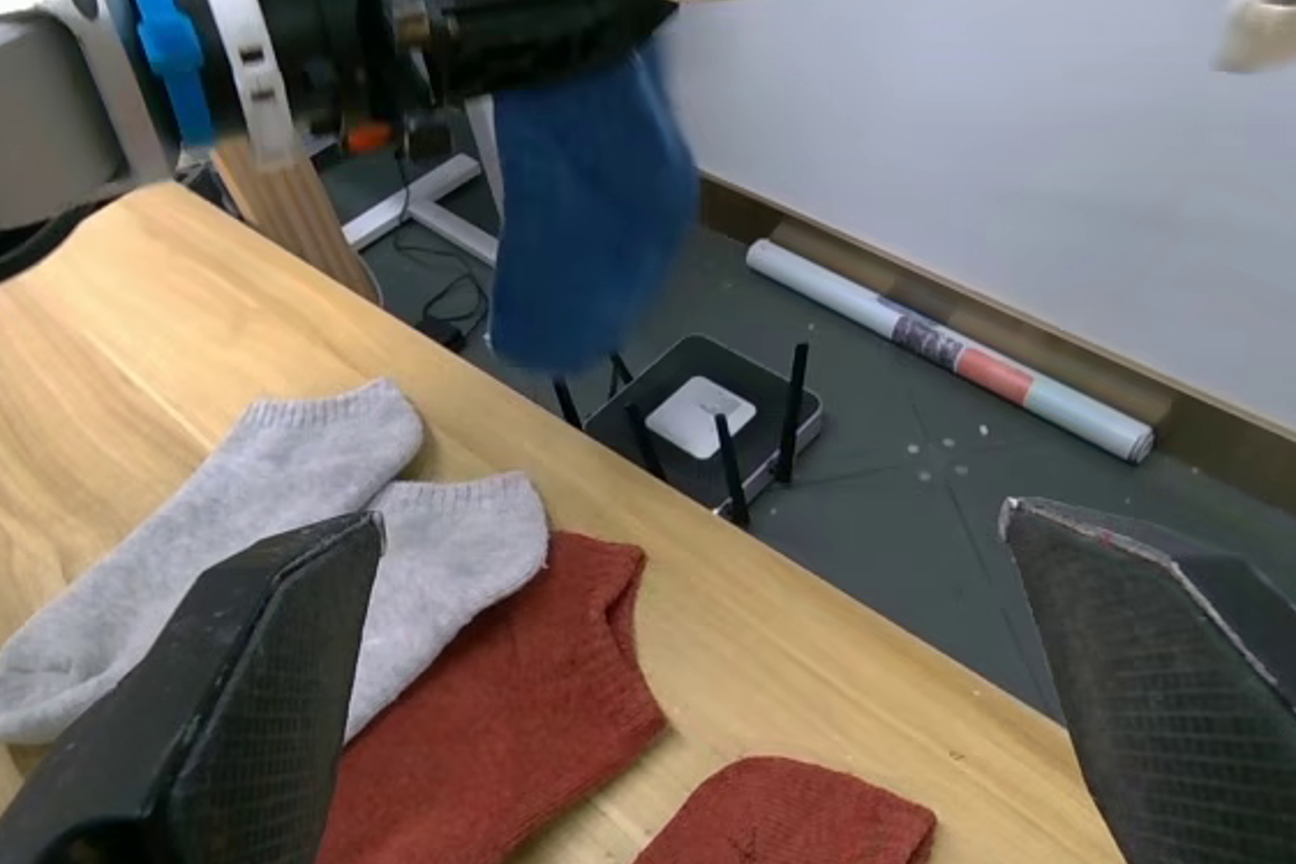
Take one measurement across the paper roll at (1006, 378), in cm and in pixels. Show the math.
Physical span ≈ 62.6 cm
Endpoints: (750, 250), (1148, 449)
Span in pixels = √((1148 - 750)² + (449 - 250)²) = 445 px
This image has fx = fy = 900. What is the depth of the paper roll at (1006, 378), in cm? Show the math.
Distance from the camera = focal length × physical span / span in pixels = 900 × 62.6 / 445 = 126.6 cm
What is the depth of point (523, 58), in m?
0.238
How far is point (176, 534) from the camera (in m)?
0.353
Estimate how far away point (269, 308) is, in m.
0.462
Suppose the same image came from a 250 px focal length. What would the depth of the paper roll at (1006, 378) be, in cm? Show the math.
Distance from the camera = focal length × physical span / span in pixels = 250 × 62.6 / 445 = 35.2 cm
